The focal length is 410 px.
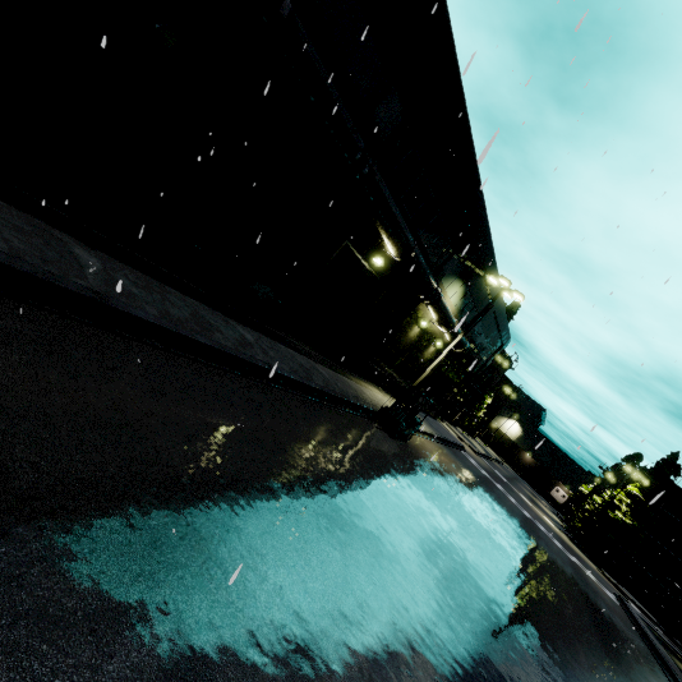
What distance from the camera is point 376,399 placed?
21.3 meters

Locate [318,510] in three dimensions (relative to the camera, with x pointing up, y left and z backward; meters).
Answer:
(-2.84, 0.38, -6.96)

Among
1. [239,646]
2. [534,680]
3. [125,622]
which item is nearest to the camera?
[125,622]

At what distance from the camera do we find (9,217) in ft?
21.1

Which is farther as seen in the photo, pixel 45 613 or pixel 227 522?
pixel 227 522

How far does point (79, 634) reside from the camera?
9.25 ft

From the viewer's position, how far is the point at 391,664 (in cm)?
512

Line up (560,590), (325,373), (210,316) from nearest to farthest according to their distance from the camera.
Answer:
(210,316)
(325,373)
(560,590)

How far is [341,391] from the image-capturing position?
15806mm

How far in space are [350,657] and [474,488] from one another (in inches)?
816

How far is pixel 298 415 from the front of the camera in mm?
10280

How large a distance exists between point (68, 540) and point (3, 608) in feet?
2.21

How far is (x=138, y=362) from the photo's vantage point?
6.41 metres

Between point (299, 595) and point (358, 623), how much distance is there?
1003mm

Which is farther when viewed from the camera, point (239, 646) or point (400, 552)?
point (400, 552)

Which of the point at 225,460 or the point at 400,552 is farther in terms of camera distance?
the point at 400,552

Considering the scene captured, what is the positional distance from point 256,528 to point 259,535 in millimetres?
111

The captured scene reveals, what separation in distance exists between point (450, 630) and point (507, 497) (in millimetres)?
30136

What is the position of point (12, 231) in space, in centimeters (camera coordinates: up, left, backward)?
(168, 507, -612)

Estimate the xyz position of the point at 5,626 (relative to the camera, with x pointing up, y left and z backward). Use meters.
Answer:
(-1.76, 2.07, -2.54)

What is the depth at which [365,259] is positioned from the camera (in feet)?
56.7

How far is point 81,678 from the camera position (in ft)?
8.63

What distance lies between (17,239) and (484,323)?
1254 inches
